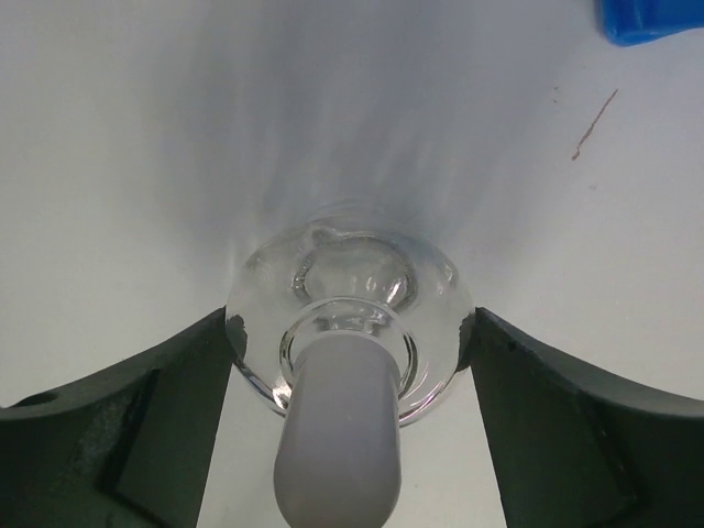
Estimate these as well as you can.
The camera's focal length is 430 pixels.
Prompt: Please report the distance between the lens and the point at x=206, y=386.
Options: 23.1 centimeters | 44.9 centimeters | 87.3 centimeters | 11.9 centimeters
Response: 11.9 centimeters

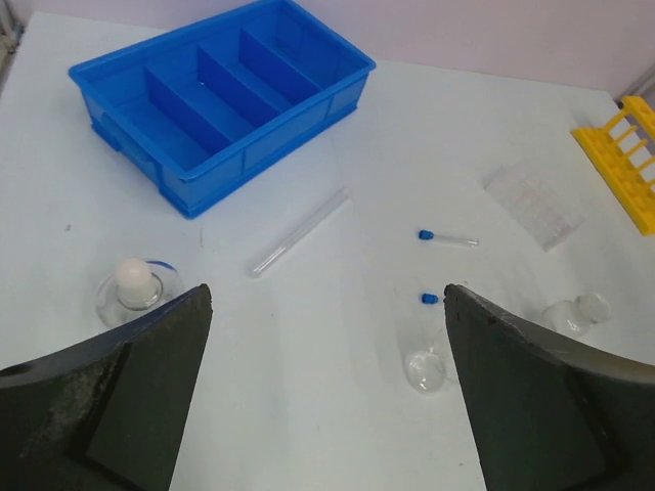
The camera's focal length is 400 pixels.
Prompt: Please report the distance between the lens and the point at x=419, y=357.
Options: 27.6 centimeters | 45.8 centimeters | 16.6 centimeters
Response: 45.8 centimeters

